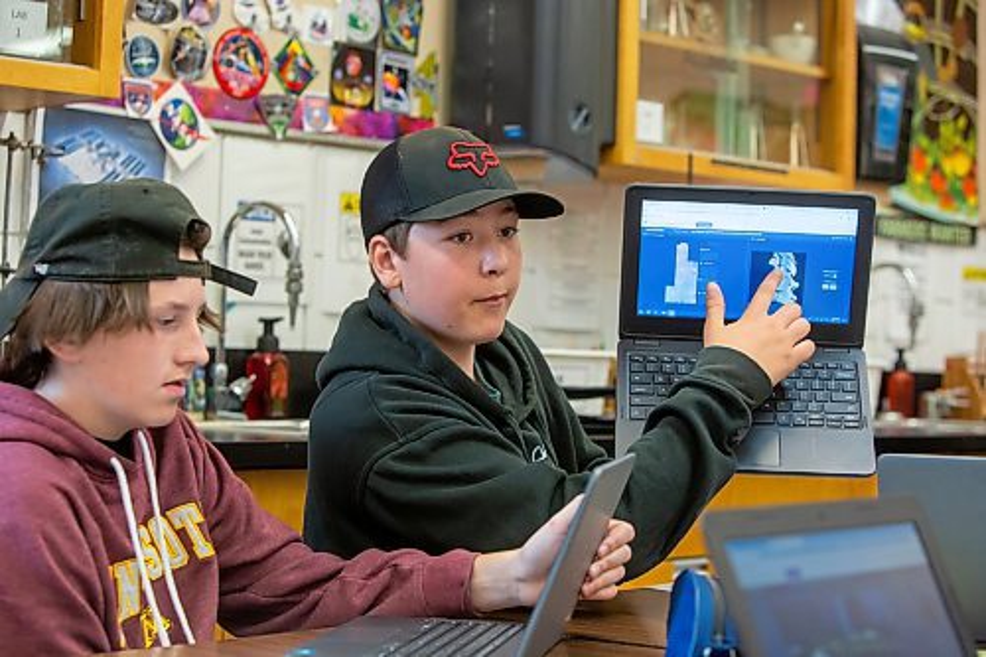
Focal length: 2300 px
From the lens, the black baseball cap @ (440, 182) is about 268 cm away.
From the viewpoint of this photo, the laptop keyboard @ (779, 409) is 277 cm away.
Compared with the open laptop @ (488, 628), the soap dispenser @ (267, 375) is farther from the lens by 184 cm.
Relative to the camera, pixel (334, 452) sits at a depth of 262 cm.
The range from the camera to pixel (12, 219) is 399 cm.
Pixel (413, 77) sits 472 cm from the camera.
